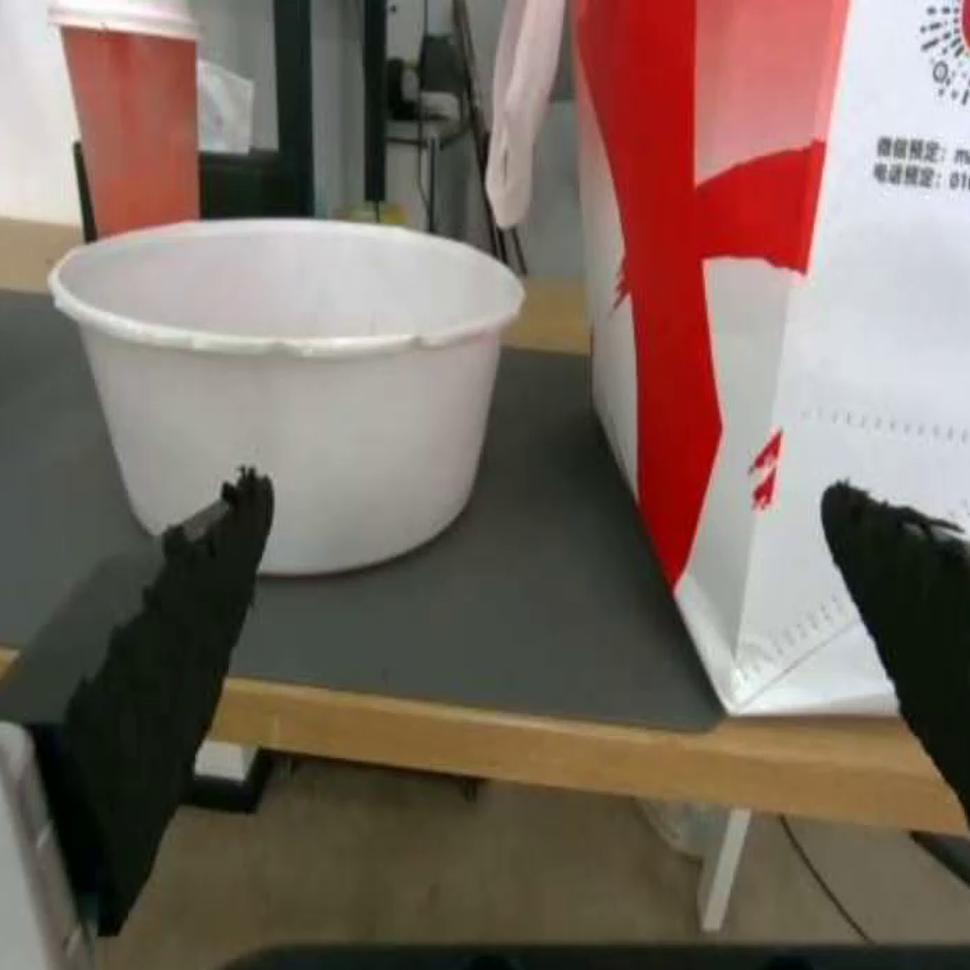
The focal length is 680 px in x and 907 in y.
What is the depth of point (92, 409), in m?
0.470
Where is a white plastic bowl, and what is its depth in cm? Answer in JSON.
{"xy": [286, 385], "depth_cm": 27.2}
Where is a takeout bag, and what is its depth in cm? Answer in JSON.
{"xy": [887, 307], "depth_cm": 21.5}
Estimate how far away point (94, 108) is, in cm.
42.0
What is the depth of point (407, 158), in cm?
184.0
